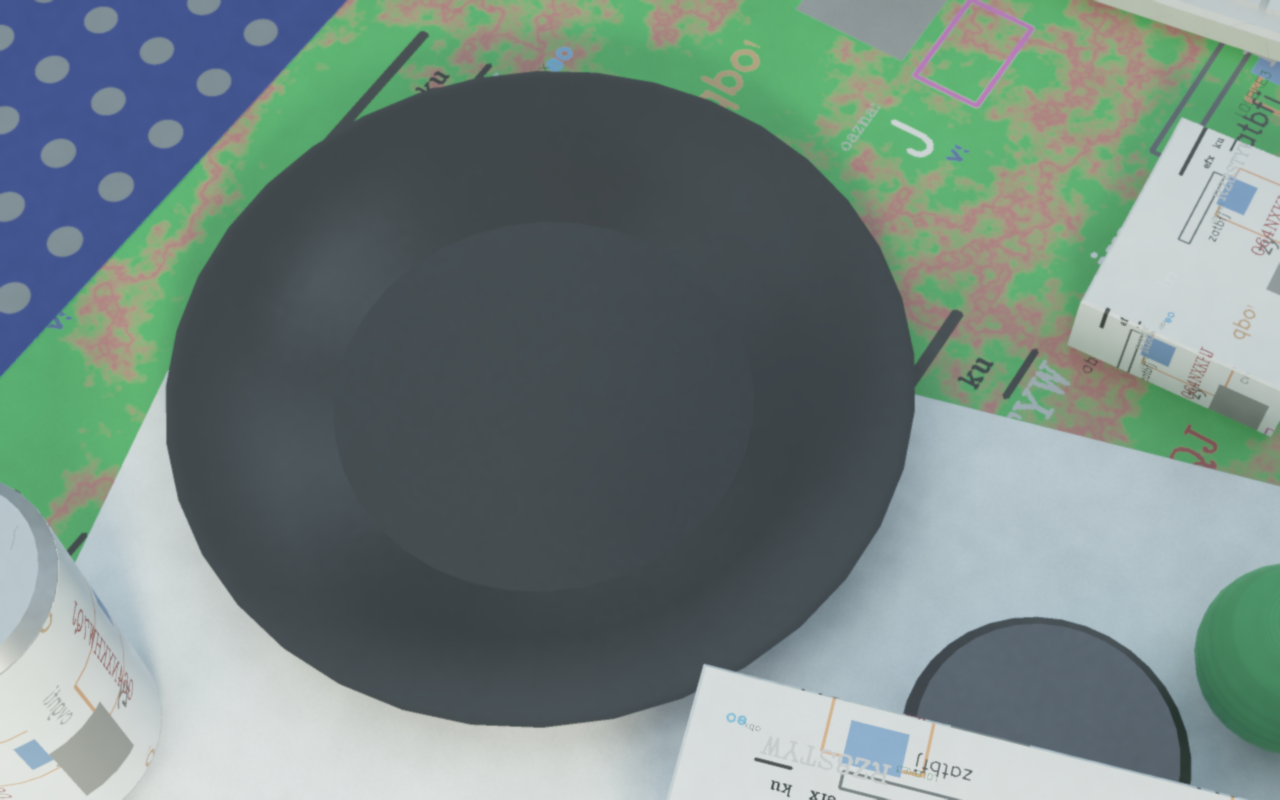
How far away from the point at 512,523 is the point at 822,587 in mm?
106

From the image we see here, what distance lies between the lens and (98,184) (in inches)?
58.68

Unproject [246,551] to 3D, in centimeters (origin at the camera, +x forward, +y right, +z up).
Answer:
(63.5, -12.6, -4.8)

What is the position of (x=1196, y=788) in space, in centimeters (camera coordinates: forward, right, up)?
(45.7, 12.8, -8.9)

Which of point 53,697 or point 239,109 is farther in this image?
point 239,109

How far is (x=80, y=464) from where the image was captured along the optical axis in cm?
67.4

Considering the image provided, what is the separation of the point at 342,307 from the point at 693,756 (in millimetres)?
281

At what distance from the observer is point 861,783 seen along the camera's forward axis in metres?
0.460

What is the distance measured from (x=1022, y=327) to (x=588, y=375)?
151 millimetres

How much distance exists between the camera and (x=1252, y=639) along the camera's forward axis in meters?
0.576

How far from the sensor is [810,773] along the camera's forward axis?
46.1 cm

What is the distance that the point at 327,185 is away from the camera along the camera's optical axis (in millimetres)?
703

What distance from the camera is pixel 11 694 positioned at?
0.523m

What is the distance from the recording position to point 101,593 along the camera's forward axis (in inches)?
25.60

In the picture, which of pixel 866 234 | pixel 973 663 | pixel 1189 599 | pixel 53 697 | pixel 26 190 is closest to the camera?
pixel 53 697

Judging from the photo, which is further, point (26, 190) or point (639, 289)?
point (26, 190)

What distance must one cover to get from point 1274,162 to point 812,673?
0.240 meters
